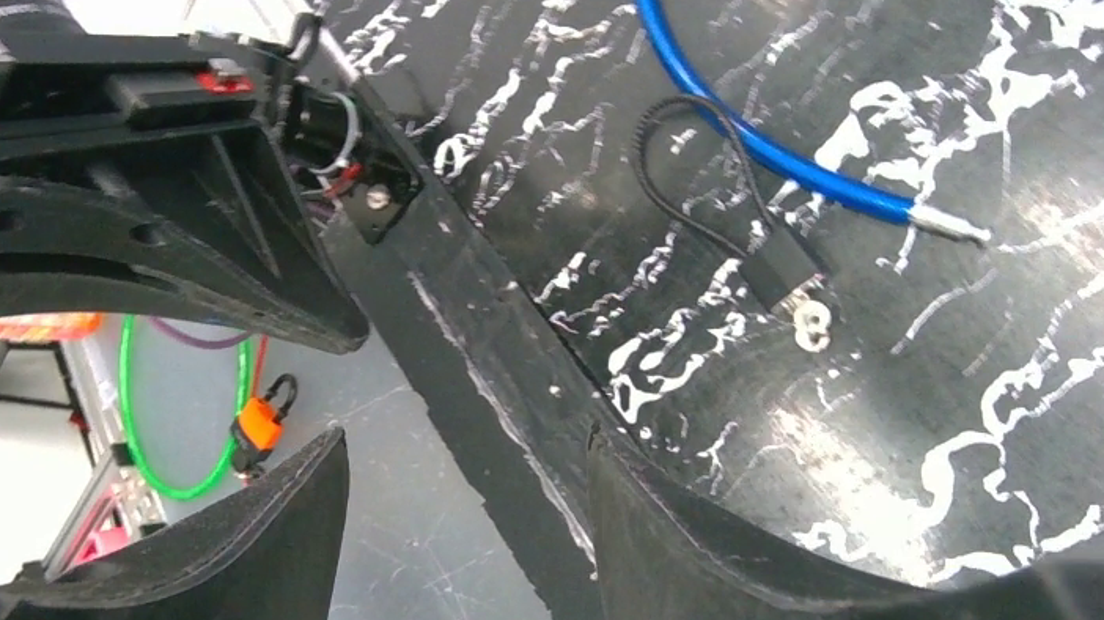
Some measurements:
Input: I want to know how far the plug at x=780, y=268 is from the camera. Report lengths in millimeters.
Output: 336 mm
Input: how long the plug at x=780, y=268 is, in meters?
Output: 0.053 m
